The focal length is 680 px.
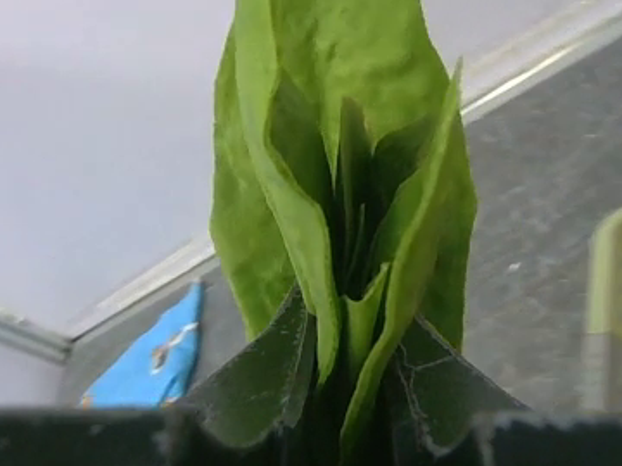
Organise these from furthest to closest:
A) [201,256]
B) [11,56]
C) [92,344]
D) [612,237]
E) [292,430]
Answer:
[92,344], [201,256], [11,56], [612,237], [292,430]

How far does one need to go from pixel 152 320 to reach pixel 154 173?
0.205m

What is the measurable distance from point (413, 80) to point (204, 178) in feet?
2.098

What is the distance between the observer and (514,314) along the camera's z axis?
44.5 centimetres

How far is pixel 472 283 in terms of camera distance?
1.594 feet

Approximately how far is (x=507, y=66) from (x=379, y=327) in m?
0.507

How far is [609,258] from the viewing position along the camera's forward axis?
312mm

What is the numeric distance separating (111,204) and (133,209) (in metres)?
0.026

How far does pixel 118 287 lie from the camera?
94.5 centimetres

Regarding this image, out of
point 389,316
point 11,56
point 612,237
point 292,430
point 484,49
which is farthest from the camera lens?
point 11,56

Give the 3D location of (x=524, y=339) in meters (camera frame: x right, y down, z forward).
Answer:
(0.138, 0.068, 0.429)

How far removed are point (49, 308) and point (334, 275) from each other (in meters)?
0.978

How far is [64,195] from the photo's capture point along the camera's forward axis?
0.789 m

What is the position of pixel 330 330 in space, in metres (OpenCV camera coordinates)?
(0.003, 0.015, 0.102)

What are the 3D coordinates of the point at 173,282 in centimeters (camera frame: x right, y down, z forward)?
(-17.1, 6.1, 86.5)

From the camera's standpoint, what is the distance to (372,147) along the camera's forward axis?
0.396 feet

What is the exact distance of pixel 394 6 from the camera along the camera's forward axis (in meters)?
0.118

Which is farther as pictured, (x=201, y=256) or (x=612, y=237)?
(x=201, y=256)

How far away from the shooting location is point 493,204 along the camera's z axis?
50.6cm

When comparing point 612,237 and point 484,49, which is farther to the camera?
point 484,49

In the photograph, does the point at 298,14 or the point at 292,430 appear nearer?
the point at 292,430

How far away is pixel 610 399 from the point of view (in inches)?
11.22

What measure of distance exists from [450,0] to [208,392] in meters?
0.513
